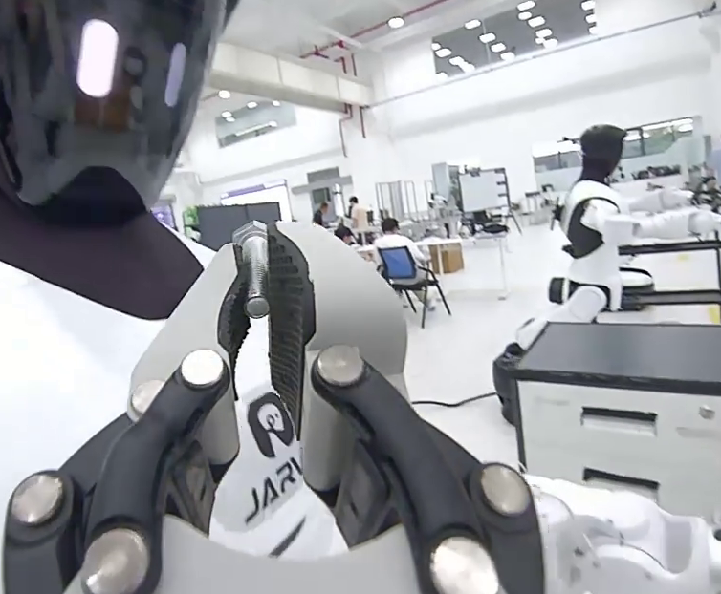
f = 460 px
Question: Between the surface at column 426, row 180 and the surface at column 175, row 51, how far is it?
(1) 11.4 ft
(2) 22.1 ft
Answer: 2

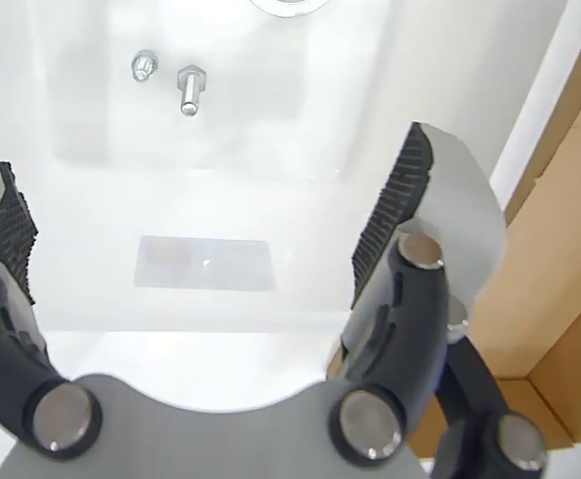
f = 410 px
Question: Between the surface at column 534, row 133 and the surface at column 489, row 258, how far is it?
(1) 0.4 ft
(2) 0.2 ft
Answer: 2

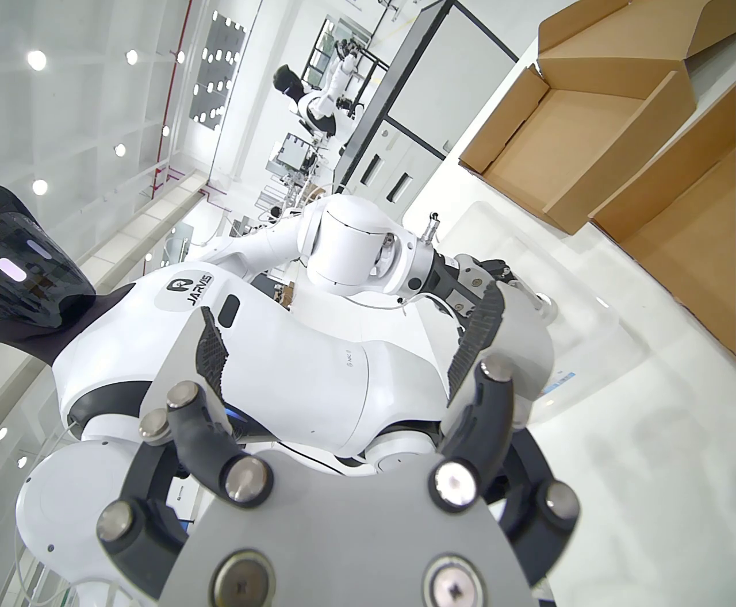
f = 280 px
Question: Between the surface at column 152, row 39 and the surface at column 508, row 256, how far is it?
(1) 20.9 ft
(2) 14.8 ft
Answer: 1

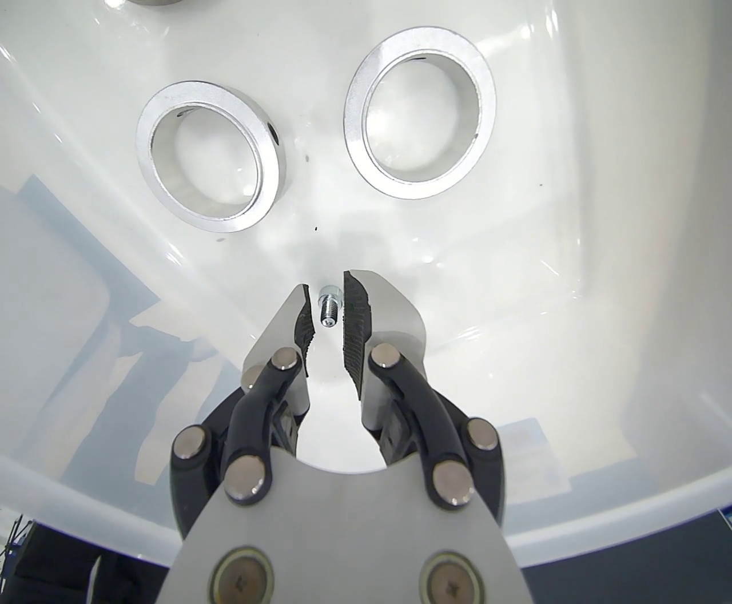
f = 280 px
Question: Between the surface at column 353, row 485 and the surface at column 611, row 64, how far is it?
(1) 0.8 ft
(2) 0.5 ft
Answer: 2

